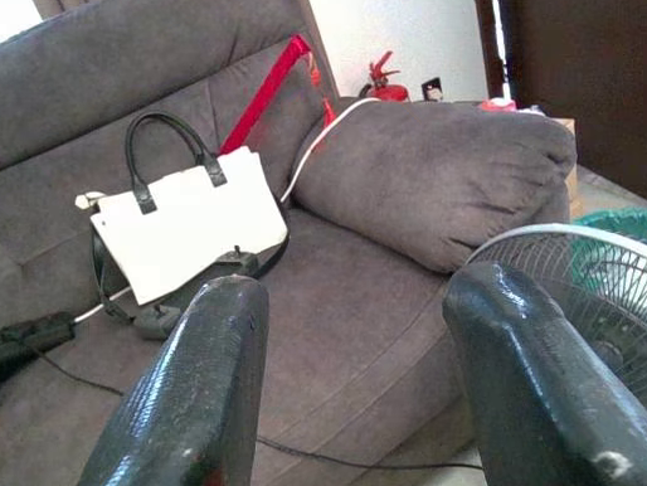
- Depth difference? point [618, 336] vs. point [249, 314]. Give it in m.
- 0.381 meters
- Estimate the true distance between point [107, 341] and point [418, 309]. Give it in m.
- 0.480 meters
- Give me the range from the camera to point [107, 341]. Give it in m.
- 0.788 meters
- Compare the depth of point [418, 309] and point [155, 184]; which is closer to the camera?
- point [418, 309]
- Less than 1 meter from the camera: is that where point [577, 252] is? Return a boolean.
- true
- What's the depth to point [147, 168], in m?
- 0.941 meters
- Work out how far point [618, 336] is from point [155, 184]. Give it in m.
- 0.702 meters
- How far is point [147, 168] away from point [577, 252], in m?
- 0.745 meters
